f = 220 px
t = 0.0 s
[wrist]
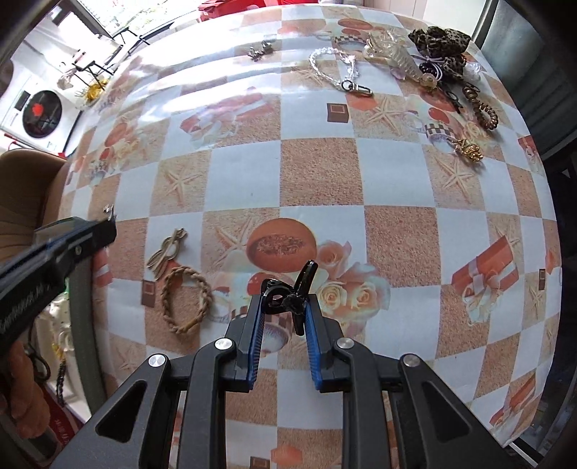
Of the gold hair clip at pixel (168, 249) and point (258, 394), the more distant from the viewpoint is the gold hair clip at pixel (168, 249).
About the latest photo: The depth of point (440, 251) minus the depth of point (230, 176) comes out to -3.5 centimeters.
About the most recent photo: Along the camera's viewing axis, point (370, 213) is 16.1 centimeters out.
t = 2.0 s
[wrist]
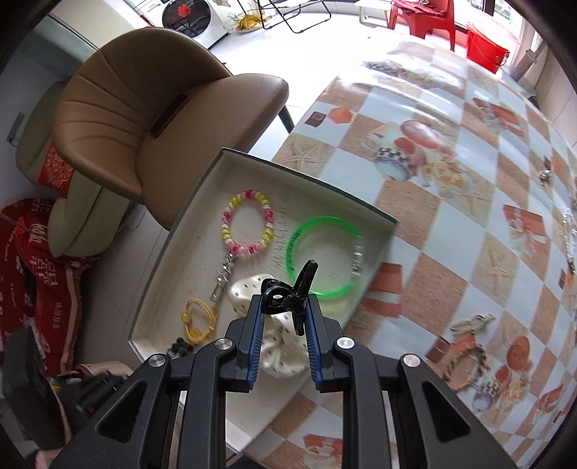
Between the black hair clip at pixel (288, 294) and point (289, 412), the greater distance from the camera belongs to point (289, 412).
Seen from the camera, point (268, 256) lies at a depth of 22.8 centimeters.
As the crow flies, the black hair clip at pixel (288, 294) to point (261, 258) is 11.6 centimeters.
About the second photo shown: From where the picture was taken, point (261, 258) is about 22.9 centimeters away.
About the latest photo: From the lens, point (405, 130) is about 21.2 centimeters away.
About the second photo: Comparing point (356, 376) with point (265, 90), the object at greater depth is point (265, 90).
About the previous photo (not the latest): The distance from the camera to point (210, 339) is 16.6 centimeters.
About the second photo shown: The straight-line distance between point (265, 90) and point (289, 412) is 63.1 centimeters.
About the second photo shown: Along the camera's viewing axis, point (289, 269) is 20.9 centimeters out.
